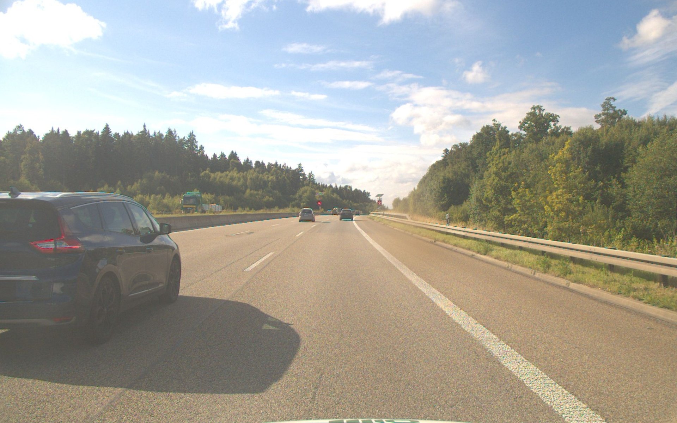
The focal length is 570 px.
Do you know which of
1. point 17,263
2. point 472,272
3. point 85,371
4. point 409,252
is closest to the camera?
point 17,263

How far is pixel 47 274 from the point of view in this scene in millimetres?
4948

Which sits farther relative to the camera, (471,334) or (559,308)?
(559,308)

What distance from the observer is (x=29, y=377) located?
4309mm

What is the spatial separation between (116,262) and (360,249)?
15.3m

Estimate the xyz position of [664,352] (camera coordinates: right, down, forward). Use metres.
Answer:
(3.50, 1.51, 6.23)

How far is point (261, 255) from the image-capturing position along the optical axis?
18.3 metres

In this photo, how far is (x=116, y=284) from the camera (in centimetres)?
640

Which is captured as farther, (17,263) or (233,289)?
(233,289)

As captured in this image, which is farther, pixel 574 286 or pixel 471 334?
pixel 574 286

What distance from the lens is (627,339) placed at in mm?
6830

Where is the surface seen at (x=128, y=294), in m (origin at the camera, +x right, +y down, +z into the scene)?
(-2.57, 0.98, 6.80)

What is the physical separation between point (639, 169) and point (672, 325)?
49.8 m

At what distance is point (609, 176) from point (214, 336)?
6161cm

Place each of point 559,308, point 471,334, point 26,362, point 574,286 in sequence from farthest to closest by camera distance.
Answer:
1. point 574,286
2. point 559,308
3. point 471,334
4. point 26,362

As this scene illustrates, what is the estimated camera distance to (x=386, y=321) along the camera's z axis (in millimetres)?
7700

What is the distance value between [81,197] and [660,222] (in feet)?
155

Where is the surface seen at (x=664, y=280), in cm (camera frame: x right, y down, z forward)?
(588, 127, 1046)

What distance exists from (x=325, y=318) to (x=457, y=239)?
58.8 feet

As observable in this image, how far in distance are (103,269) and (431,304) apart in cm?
515

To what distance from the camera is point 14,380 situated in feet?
14.6

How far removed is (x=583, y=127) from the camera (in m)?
70.4

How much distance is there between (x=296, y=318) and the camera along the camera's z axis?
793 centimetres
